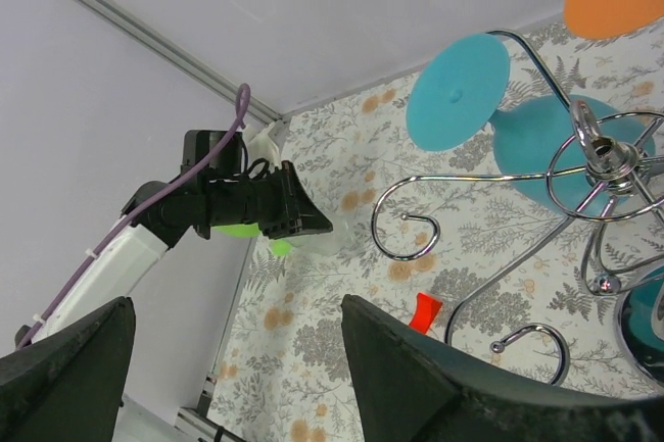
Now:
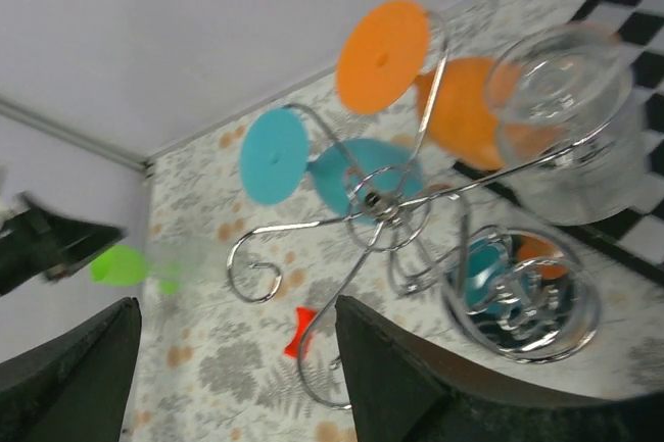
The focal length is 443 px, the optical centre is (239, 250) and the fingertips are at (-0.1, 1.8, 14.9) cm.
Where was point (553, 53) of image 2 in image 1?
out of view
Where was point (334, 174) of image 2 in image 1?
[527, 128]
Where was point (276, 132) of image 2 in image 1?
[467, 63]
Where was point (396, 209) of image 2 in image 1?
[629, 170]
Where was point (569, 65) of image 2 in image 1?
out of view
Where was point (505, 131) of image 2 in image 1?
out of view
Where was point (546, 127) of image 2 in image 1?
out of view
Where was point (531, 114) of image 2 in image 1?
out of view
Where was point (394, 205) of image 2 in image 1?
[628, 163]
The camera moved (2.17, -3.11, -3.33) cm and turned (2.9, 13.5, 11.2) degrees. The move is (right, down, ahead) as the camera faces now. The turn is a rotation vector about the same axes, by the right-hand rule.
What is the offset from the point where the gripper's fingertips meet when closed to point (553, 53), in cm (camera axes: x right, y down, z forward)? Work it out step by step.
Same point in image 1: out of view, so can't triangulate
Depth ~ 21.9 cm
Right of the camera ~ 15.8 cm
Down from the camera ~ -9.9 cm
From the fingertips = (right, down, depth) - fingertips = (15.8, -9.9, 21.9) - (-0.1, 1.8, 14.9) = (15.9, -11.7, 7.0) cm
If I closed now, would that point be between the fingertips? no
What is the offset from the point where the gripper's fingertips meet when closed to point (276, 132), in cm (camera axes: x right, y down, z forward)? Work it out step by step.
Same point in image 1: (467, 63)
Lens distortion: small
With the camera's turn undone = (467, 63) rotated by (-2.9, -13.5, -11.2) degrees = (311, 75)
Shift in y = 75 - 132 = -57 px
Pixels from centre = 75 - 250 = -175 px
Depth = (focal length * move down - pixels from centre * move ahead) / shift = (443 * (-3.11) - (-175) * (-3.33)) / (-57) = (-1377.73 - 582.75) / (-57) = -1960.48 / (-57) = 34.4 cm
Right of the camera = (x - centre x) * depth / focal length = (276 - 239) * 34.4 / 443 = 2.9 cm
Down from the camera = (y - centre y) * depth / focal length = (132 - 250) * 34.4 / 443 = -9.2 cm
From the fingertips = (right, down, depth) - fingertips = (2.9, -9.2, 34.4) - (-0.1, 1.8, 14.9) = (3.0, -11.0, 19.5) cm
If I closed now, would that point be between the fingertips? no
